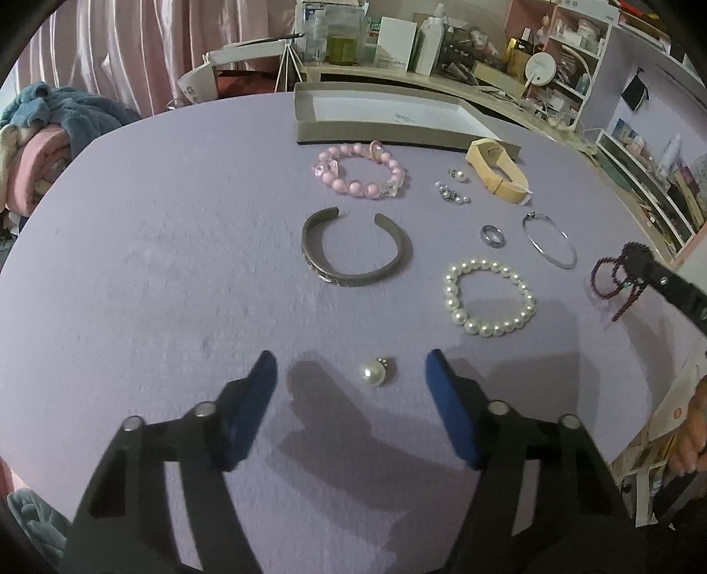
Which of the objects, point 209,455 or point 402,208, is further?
point 402,208

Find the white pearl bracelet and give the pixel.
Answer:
(488, 296)

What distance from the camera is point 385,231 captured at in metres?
0.191

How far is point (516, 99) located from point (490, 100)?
0.229m

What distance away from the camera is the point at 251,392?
0.085 meters

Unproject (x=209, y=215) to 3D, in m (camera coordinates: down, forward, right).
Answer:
(-0.057, 0.185, -0.112)

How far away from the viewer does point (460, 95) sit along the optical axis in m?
0.604

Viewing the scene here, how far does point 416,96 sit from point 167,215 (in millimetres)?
426

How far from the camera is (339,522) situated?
9.1 cm

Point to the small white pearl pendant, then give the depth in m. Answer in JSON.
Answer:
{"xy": [372, 373], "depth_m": 0.126}

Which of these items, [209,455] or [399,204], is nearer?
[209,455]

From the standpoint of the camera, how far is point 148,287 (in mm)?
146

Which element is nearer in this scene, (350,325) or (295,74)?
(350,325)

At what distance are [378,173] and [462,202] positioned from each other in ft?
0.268

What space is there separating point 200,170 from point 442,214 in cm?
23.2

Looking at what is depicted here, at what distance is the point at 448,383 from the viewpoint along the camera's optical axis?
9.2 centimetres

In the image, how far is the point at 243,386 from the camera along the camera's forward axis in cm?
8.5

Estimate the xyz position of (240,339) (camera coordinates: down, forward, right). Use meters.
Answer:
(0.028, 0.136, -0.060)

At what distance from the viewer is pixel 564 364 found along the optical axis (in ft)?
0.474
